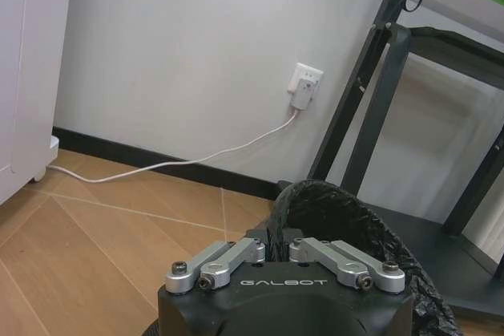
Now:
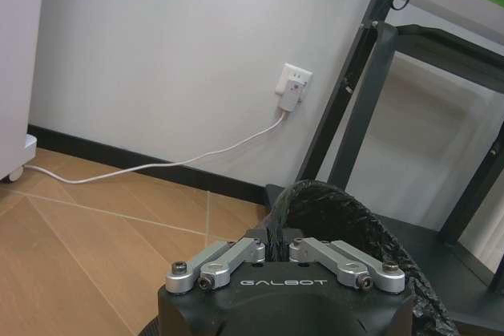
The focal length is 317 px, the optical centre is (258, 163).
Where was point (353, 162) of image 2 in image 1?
[368, 159]
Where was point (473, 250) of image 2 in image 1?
[476, 242]
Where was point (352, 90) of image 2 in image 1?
[364, 89]
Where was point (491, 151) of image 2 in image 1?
[494, 146]
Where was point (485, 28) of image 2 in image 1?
[489, 27]
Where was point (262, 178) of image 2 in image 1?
[274, 175]
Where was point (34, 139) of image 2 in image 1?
[57, 139]
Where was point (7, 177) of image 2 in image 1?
[33, 178]
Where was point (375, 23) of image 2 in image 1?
[388, 25]
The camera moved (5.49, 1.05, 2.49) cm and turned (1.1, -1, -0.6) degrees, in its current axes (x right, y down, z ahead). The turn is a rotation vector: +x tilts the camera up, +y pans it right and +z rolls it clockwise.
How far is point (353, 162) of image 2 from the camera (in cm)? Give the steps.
Same point in image 1: (368, 159)
Lens distortion: small
Corrected for the turn = (368, 159) rotated by (-1.1, 1, 0.6) degrees = (374, 166)
Disparity in x = 374 - 353 = 21 px
Pixels from centre = 374 - 258 = 116 px
Depth = (focal length · move right - pixels from centre · move ahead) / disparity = (317 · 5.49 - 116 · 2.49) / 21 = (1740.33 - 288.84) / 21 = 1451.49 / 21 = 69.1 cm
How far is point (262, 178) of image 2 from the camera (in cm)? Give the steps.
Same point in image 1: (274, 175)
Lens distortion: small
Corrected for the turn = (274, 175) rotated by (-1.1, 1, 0.6) degrees = (279, 181)
Disparity in x = 279 - 262 = 17 px
Pixels from centre = 279 - 258 = 21 px
Depth = (focal length · move right - pixels from centre · move ahead) / disparity = (317 · 5.49 - 21 · 2.49) / 17 = (1740.33 - 52.29) / 17 = 1688.04 / 17 = 99.3 cm
